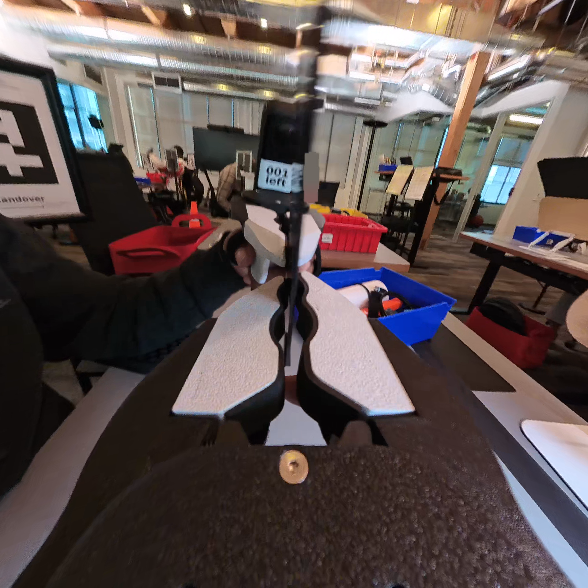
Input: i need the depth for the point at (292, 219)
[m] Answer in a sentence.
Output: From the viewpoint of this photo, the point at (292, 219) is 0.102 m away.
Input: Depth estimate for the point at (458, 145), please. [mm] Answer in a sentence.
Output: The distance between the lens and the point at (458, 145) is 3804 mm.
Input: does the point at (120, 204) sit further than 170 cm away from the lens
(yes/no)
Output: no
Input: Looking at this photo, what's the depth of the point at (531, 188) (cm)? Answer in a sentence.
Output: In this image, the depth of the point at (531, 188) is roughly 399.1 cm.
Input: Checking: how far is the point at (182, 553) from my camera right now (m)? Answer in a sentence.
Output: Looking through the camera, the point at (182, 553) is about 0.039 m away.
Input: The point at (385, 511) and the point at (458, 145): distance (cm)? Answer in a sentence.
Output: Taking depth into account, the point at (385, 511) and the point at (458, 145) are 509.7 cm apart.
